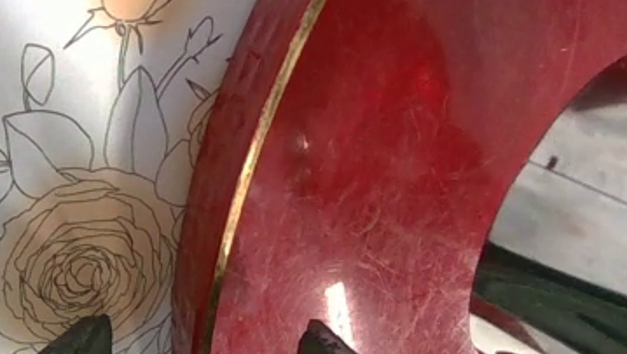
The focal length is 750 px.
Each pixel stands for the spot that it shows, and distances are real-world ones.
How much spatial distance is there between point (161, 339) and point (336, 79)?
65 mm

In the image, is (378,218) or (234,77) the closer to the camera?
(234,77)

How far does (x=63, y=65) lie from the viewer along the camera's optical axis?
0.402ft

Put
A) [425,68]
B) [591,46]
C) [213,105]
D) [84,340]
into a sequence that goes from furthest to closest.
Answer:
[591,46] → [425,68] → [213,105] → [84,340]

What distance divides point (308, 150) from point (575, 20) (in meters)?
0.080

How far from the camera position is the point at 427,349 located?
20.8cm

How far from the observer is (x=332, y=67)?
5.99 inches

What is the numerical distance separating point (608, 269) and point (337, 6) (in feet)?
0.220

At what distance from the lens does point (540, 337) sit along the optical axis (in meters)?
0.130

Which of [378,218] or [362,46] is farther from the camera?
[378,218]

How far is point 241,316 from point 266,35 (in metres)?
0.063

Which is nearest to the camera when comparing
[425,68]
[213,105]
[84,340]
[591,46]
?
[84,340]

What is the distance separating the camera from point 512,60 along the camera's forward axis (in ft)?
0.606

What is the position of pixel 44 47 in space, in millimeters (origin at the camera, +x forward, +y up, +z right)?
(120, 21, -44)

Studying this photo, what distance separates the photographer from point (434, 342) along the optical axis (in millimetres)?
209

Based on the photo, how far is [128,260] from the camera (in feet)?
0.472

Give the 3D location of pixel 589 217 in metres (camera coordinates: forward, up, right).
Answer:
(0.125, -0.007, 0.043)

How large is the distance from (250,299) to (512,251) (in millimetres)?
57

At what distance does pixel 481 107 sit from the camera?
18.4 centimetres

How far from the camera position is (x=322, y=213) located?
0.166 meters

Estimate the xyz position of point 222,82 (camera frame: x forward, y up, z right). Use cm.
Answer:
(14.1, 1.7, -1.7)

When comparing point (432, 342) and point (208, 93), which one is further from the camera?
point (432, 342)
